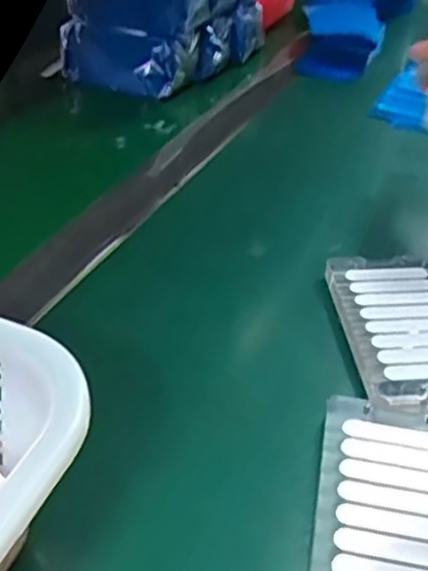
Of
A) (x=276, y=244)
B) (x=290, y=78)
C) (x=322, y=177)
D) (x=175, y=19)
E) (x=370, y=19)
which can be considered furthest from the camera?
(x=370, y=19)

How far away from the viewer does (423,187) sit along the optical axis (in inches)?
20.85

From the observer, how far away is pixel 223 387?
362 mm

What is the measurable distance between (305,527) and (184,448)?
0.231 feet

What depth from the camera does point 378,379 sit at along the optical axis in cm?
35.6

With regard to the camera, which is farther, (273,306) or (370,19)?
(370,19)

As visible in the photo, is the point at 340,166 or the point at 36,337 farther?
the point at 340,166

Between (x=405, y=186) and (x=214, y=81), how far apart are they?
0.27m

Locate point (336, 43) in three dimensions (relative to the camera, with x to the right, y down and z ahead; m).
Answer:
(0.126, -0.249, 0.710)

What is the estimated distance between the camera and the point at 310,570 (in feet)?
0.90

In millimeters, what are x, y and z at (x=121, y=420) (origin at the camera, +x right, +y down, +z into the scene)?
(-46, 68, 346)

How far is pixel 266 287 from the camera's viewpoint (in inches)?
16.96

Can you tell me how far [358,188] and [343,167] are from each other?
2.5 centimetres

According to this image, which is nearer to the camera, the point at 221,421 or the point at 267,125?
the point at 221,421

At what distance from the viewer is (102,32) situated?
65.8 cm

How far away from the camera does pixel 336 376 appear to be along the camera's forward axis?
0.36m

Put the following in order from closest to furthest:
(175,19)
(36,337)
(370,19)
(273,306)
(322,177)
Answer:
(36,337) < (273,306) < (322,177) < (175,19) < (370,19)

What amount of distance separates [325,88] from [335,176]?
0.18m

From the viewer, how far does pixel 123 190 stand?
1.644 feet

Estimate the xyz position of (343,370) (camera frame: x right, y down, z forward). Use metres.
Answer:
(0.069, 0.045, 0.365)

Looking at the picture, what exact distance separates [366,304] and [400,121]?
26.5 centimetres

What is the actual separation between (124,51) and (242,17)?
0.450 feet

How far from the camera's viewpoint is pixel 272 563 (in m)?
0.29
